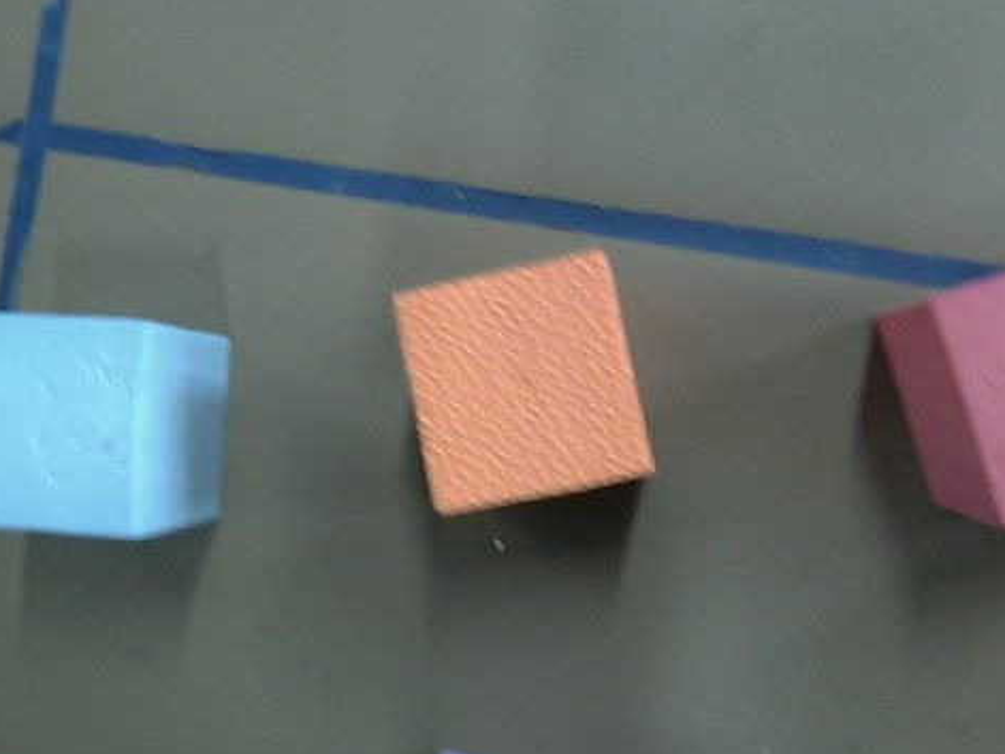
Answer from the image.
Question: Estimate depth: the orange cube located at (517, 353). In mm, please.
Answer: 265

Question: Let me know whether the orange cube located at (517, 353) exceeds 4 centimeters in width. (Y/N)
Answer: Y.

